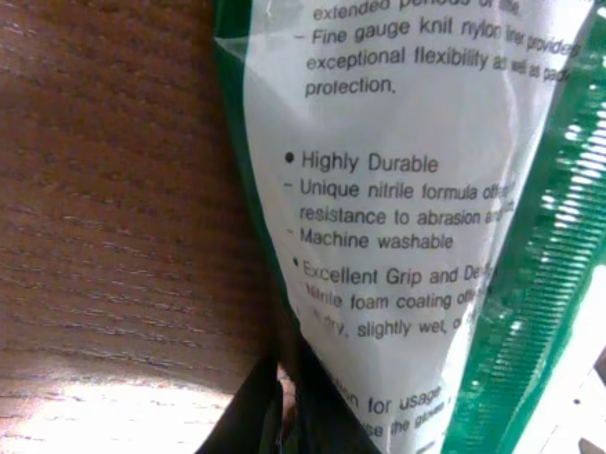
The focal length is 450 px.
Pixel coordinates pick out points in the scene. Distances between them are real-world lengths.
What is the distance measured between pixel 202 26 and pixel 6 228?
4.4 cm

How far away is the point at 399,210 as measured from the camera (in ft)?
0.23

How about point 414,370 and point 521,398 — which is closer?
point 414,370

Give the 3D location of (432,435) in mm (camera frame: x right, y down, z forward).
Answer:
(25, 41, 89)

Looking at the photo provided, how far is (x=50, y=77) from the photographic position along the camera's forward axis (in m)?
0.06

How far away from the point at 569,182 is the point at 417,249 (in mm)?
35

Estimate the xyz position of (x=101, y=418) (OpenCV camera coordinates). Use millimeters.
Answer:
(-40, 38, 87)

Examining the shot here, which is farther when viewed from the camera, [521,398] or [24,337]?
[521,398]

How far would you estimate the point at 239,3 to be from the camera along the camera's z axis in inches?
2.60

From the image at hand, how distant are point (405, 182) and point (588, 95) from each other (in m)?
0.04

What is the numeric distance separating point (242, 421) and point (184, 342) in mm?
26

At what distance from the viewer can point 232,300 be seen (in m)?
0.09

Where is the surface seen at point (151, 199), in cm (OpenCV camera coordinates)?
(-2.6, -0.5, 7.4)

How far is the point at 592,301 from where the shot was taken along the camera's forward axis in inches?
3.76

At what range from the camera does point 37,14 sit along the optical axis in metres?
0.06

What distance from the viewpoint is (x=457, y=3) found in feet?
0.21

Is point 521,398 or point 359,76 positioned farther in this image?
point 521,398

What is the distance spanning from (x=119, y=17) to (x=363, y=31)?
35 mm

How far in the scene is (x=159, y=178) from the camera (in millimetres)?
73

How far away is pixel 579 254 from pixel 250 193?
66 mm

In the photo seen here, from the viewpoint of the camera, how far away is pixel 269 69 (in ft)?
0.22
